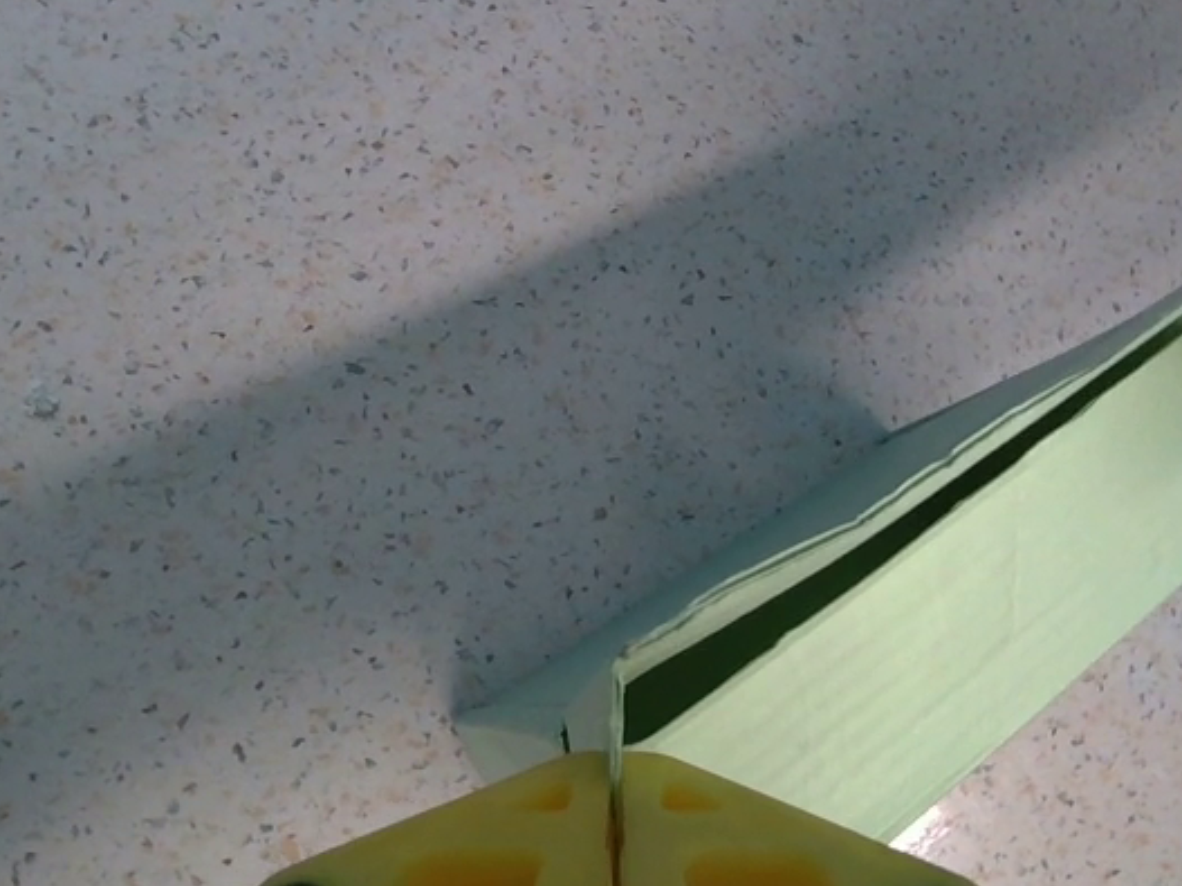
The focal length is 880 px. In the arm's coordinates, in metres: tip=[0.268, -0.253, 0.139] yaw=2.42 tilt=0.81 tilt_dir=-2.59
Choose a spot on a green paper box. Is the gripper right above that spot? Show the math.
Green paper box: at (842, 662)
Going straight down, the gripper lands at: (471, 765)
Error right in the picture ≈ 0.037 m
Error up in the picture ≈ 0.017 m
Picture right, in the arm's axes = (cos(yaw), sin(yaw)) = (cos(2.42), sin(2.42)) = (-0.751, 0.661)
Picture up, in the arm's axes = (-sin(yaw), cos(yaw)) = (-0.661, -0.751)
Move = error right × picture right + error up × picture up = 0.037 × (-0.751, 0.661) + 0.017 × (-0.661, -0.751) = (-0.039, 0.012) m
New position = tip + move = (0.268, -0.253) + (-0.039, 0.012) = (0.229, -0.241) m
Distance to move = √((-0.039)² + 0.012²) = 0.041 m
Lined up (within 0.02 m)? 0.041 ≥ 0.02, so no
